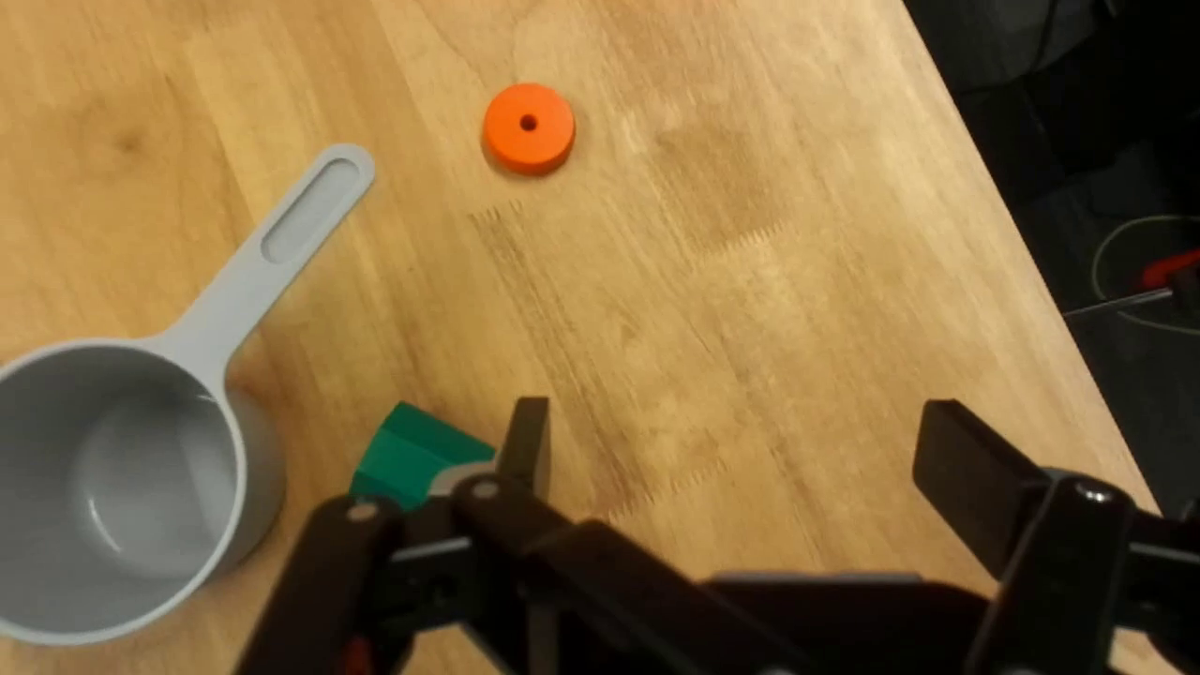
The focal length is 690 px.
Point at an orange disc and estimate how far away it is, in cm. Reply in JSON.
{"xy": [527, 118], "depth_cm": 28.2}
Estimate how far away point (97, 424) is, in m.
0.245
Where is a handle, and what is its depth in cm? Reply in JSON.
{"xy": [198, 343], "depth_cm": 20.7}
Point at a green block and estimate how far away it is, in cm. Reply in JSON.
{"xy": [418, 446], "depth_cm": 23.0}
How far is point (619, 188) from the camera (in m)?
0.290
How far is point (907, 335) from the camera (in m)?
0.295
